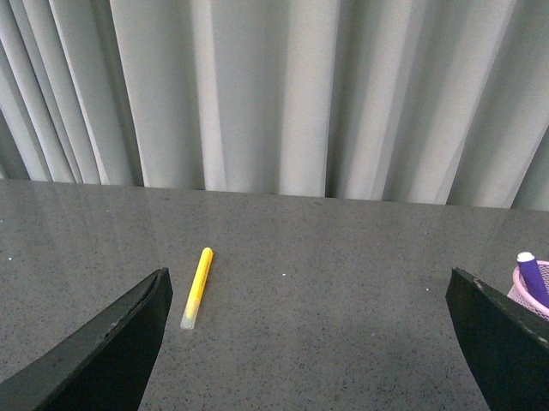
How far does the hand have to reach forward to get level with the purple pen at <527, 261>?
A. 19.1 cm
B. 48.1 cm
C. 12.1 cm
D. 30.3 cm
A. 19.1 cm
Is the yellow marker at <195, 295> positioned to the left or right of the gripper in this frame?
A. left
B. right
A. left
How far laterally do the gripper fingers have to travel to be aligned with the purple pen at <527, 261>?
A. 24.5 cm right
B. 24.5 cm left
A. 24.5 cm right
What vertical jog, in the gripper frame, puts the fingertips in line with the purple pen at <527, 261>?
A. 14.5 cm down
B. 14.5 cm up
A. 14.5 cm down
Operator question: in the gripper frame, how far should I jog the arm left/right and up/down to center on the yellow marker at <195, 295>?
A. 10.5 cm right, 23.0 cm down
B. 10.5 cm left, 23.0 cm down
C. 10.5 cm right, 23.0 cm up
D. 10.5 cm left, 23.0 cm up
B. 10.5 cm left, 23.0 cm down
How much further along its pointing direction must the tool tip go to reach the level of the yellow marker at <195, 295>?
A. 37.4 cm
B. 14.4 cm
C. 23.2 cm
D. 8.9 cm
C. 23.2 cm
